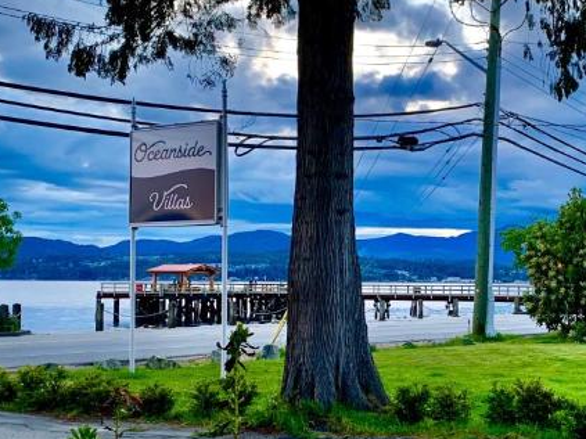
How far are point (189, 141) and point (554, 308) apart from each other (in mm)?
14371

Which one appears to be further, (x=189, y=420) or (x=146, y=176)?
(x=146, y=176)

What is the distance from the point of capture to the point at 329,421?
1079 cm

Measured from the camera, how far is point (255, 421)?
10.9 m

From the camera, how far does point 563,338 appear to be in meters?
24.9

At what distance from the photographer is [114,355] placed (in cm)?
2232

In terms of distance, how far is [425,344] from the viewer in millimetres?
24008

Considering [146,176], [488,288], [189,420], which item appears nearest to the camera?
[189,420]

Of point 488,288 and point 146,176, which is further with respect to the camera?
point 488,288

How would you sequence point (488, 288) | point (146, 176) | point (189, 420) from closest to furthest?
point (189, 420) → point (146, 176) → point (488, 288)

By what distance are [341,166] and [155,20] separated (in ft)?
15.4

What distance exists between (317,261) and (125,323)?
153 ft

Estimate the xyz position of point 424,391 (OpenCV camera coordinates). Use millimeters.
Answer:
(1855, 2431, 10868)

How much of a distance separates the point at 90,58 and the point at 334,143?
4.70 m

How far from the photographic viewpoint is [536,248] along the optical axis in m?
26.1

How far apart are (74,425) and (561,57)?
9042 millimetres

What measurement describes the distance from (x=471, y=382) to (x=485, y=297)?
37.2 feet

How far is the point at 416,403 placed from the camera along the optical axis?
10.7m

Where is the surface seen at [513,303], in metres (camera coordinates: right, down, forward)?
(18.58, 7.14, 64.27)

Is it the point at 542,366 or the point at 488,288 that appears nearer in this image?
the point at 542,366

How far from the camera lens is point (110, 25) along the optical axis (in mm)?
14546

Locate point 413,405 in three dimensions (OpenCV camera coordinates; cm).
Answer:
(168, 259, 1074)

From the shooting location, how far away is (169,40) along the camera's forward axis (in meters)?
15.2
